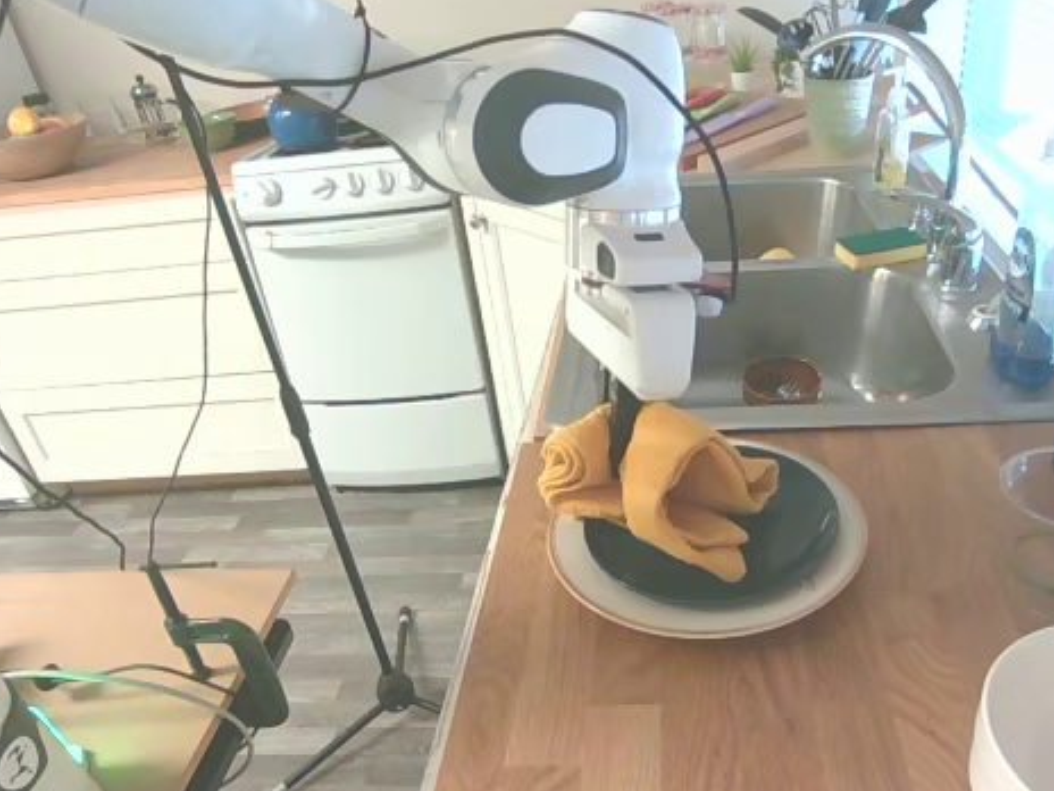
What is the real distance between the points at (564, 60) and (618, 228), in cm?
11.9
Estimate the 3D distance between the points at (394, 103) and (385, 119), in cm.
1.3
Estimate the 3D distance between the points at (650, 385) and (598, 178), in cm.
14.5
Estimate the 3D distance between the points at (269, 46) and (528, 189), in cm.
17.5
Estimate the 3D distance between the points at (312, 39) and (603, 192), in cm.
21.6
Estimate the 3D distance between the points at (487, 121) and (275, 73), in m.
0.14
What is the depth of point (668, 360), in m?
0.62
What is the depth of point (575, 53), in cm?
58.8
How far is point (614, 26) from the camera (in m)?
0.60
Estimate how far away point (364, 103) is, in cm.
62.7
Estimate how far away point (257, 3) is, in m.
0.48
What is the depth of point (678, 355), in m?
0.62
